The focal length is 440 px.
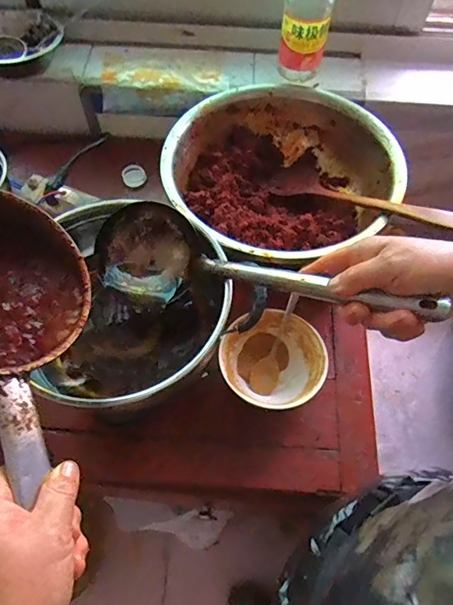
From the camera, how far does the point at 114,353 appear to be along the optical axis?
1.795 ft

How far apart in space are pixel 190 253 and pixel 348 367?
27.6 centimetres

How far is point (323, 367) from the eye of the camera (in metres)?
0.56

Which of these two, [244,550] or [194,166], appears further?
[244,550]

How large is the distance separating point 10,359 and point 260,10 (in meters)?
0.72

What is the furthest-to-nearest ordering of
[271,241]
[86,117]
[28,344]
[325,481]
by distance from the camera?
[86,117]
[271,241]
[325,481]
[28,344]

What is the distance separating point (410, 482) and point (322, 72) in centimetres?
71.4

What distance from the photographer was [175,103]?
777 millimetres

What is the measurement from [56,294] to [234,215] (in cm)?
34.7

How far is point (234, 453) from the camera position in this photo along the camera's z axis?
0.57m

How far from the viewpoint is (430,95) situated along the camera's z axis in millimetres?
785

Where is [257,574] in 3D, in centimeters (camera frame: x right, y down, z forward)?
(9.0, 79.3, 128.7)

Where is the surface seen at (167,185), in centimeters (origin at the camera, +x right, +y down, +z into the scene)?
(-8.6, -17.0, 63.7)

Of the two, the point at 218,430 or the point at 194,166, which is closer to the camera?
the point at 218,430

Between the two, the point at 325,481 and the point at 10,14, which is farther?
the point at 10,14

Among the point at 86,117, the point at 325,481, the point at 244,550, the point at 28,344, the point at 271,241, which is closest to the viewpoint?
the point at 28,344

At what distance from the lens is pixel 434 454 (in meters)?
0.80

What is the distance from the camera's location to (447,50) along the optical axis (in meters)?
0.80

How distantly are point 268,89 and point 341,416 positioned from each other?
552 millimetres

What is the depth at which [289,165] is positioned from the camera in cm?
82.7

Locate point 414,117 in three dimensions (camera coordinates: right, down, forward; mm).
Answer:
(342, -336, 800)

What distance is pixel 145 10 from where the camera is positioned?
77.4cm

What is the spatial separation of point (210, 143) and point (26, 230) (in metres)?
0.42
